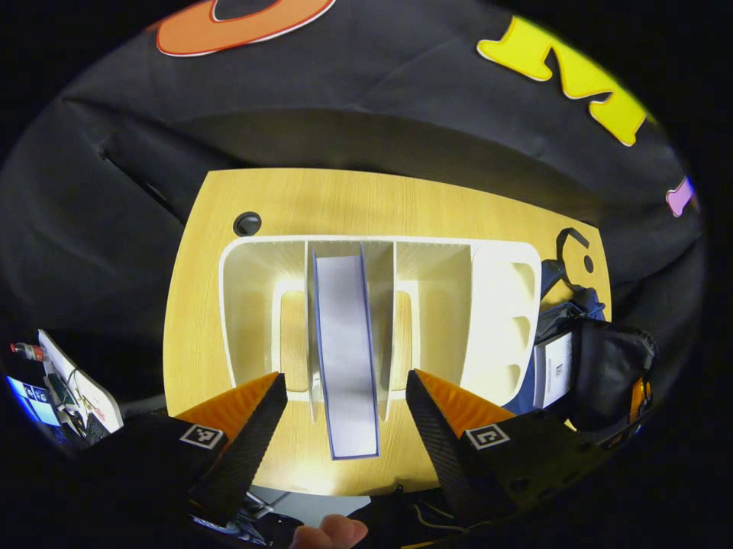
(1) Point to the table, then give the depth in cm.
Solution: (195, 305), 34.0 centimetres
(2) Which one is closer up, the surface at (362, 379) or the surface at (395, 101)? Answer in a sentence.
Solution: Between the surface at (362, 379) and the surface at (395, 101), the one closer to the camera is the surface at (362, 379).
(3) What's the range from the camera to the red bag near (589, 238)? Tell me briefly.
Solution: I don't see a red bag.
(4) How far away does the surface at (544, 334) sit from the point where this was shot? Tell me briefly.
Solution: The surface at (544, 334) sits 35.6 centimetres from the camera.
